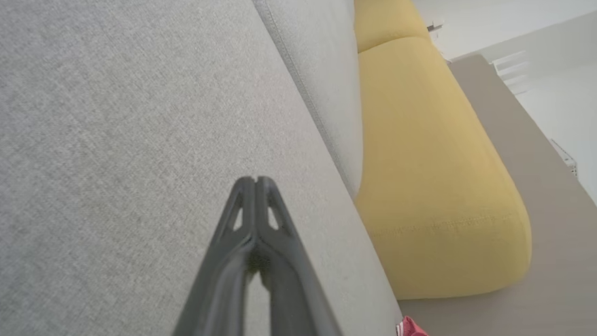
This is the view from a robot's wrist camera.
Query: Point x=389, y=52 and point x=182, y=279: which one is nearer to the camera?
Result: point x=182, y=279
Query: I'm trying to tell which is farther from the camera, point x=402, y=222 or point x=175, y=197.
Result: point x=402, y=222
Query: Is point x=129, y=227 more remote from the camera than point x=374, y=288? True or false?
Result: false
